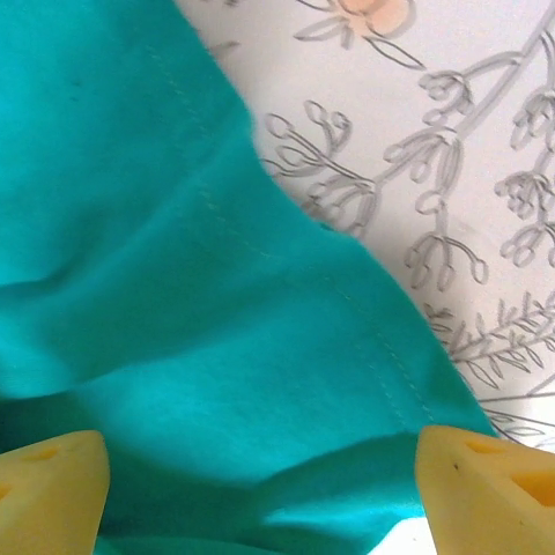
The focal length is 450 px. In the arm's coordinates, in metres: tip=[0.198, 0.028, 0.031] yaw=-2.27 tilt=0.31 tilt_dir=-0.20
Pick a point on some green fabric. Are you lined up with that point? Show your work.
Green fabric: at (100, 266)
Going straight down, the gripper lands at: (271, 411)
Gap right in the image: about -0.041 m
Gap up in the image: about 0.036 m
Image right, in the arm's axes = (cos(yaw), sin(yaw)) = (cos(-2.27), sin(-2.27)) = (-0.644, -0.765)
Image up, in the arm's axes = (-sin(yaw), cos(yaw)) = (0.765, -0.644)
Move = gap right * image right + gap up * image up = -0.041 * (-0.644, -0.765) + 0.036 * (0.765, -0.644) = (0.054, 0.008) m
Target = tip + move = (0.198, 0.028) + (0.054, 0.008) = (0.252, 0.036) m
Distance to move = sqrt(0.054^2 + 0.008^2) = 0.055 m
Lined up (within 0.02 m)? 0.055 >= 0.02, so no
